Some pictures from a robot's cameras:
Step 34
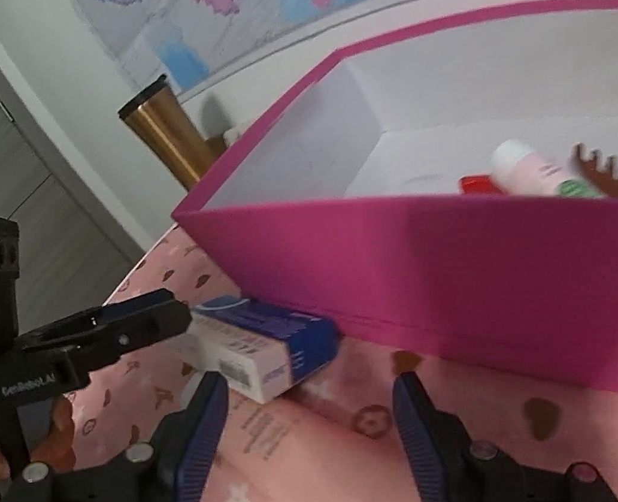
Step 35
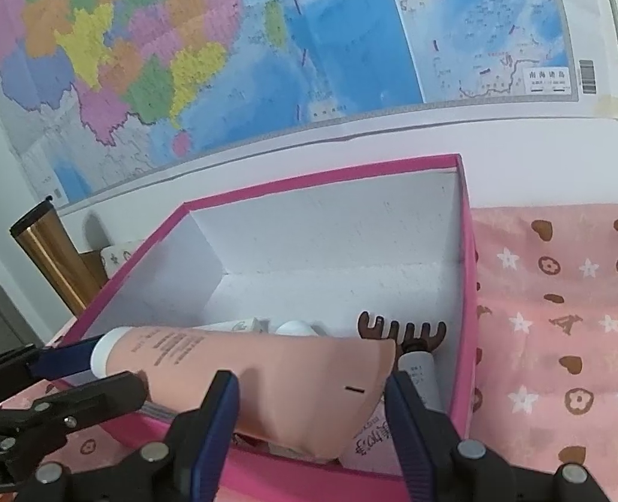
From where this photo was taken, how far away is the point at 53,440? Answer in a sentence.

The depth is 0.105 m.

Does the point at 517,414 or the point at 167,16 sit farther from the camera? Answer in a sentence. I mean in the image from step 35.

The more distant is the point at 167,16.

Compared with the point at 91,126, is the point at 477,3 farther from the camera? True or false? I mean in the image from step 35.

False

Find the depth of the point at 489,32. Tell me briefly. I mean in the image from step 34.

0.233 m, roughly.

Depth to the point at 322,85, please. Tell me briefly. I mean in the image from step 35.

0.304 m, roughly.

